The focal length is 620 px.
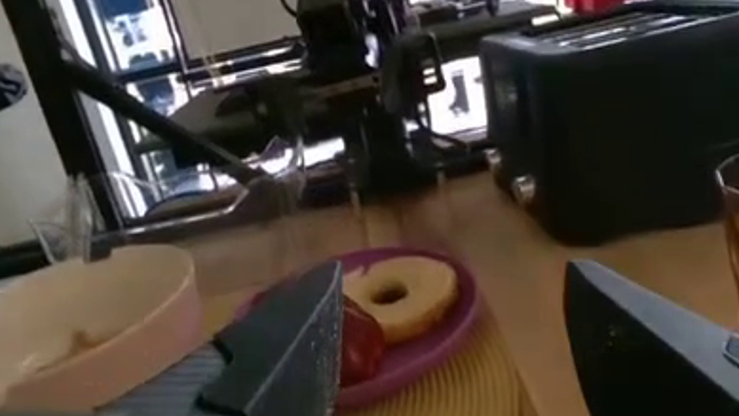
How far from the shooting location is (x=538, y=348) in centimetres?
41.8

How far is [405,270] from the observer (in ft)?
1.650

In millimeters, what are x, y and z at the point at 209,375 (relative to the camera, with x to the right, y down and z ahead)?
(-17, 18, 67)

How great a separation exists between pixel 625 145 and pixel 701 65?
0.089 meters

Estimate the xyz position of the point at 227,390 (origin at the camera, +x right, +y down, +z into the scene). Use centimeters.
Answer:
(-1.4, 1.8, 6.4)

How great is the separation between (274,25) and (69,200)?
2831 mm

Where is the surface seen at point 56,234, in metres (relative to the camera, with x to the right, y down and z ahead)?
(-0.342, 0.029, 0.691)

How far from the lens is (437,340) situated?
42.5cm

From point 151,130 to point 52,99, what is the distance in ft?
0.369

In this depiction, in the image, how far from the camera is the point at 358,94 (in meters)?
0.577

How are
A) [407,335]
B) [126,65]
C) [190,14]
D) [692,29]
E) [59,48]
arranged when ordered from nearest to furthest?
[407,335]
[692,29]
[59,48]
[190,14]
[126,65]

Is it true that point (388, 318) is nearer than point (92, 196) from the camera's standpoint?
Yes

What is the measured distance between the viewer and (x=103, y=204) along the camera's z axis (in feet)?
2.495

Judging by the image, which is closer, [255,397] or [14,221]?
[255,397]

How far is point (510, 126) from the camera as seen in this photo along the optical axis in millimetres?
603

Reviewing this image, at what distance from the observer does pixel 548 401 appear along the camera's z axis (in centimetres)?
36.7

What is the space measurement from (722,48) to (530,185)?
198mm

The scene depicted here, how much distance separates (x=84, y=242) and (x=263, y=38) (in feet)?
9.363

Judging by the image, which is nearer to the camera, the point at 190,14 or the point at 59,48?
the point at 59,48

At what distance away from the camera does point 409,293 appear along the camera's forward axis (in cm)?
47.2

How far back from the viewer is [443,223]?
2.134 feet

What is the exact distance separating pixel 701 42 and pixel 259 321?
515 mm

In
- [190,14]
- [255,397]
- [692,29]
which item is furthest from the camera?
[190,14]
